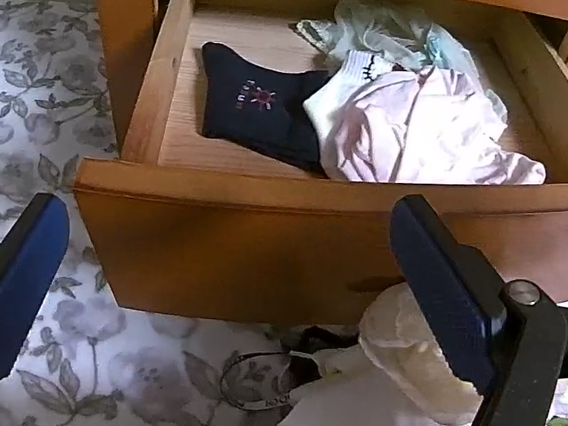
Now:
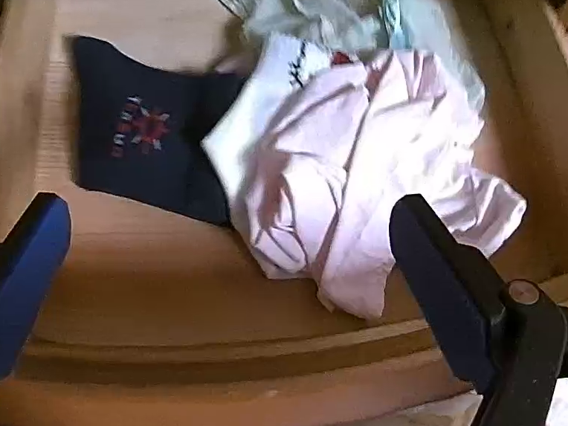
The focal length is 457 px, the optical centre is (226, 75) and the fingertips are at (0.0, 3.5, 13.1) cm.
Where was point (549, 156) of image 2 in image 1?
[565, 159]
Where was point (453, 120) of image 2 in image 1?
[483, 116]
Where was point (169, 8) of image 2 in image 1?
[273, 42]
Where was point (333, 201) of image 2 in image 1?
[398, 142]
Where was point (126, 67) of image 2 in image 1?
[244, 64]
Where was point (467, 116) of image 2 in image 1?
[493, 117]
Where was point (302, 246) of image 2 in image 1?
[375, 174]
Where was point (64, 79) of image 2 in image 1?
[193, 72]
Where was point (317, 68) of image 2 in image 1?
[382, 71]
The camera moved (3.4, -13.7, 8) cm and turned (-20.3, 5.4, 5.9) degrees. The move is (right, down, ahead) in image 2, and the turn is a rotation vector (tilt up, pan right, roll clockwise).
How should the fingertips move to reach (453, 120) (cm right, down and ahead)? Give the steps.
Match in image 1: (483, 116)
Lens distortion: large, but it mostly cancels out here
Without the rotation = (483, 116) rotated by (20.3, -5.4, -5.9) degrees = (432, -72)
Disparity in y = -72 - 120 = -192 px
Pixels from centre = -72 - 75 = -147 px
Depth = (focal length * move down - pixels from centre * move ahead) / disparity = (457 * (-13.7) - (-147) * 8) / (-192) = (-6260.9 - (-1176)) / (-192) = -5084.9 / (-192) = 26.5 cm
Right of the camera: about 14.5 cm
Down from the camera: about 2.8 cm
From the fingertips = (right, down, depth) - fingertips = (14.5, 2.8, 26.5) - (0.0, 3.5, 13.1) = (14.5, -0.7, 13.4) cm
Between the fingers? no
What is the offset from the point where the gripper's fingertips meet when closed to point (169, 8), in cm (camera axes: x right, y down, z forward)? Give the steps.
Match in image 1: (273, 42)
Lens distortion: small
Without the rotation = (273, 42) rotated by (20.3, -5.4, -5.9) degrees = (219, -135)
Disparity in y = -135 - 8 = -143 px
Pixels from centre = -135 - 75 = -210 px
Depth = (focal length * move down - pixels from centre * move ahead) / disparity = (457 * (-13.7) - (-210) * 8) / (-143) = (-6260.9 - (-1680)) / (-143) = -4580.9 / (-143) = 32.0 cm
Right of the camera = (x - centre x) * depth / focal length = (169 - 226) * 32.0 / 457 = -4.0 cm
Down from the camera = (y - centre y) * depth / focal length = (8 - 75) * 32.0 / 457 = -4.7 cm
From the fingertips = (right, down, depth) - fingertips = (-4.0, -4.7, 32.0) - (0.0, 3.5, 13.1) = (-4.0, -8.2, 18.9) cm
Between the fingers? no
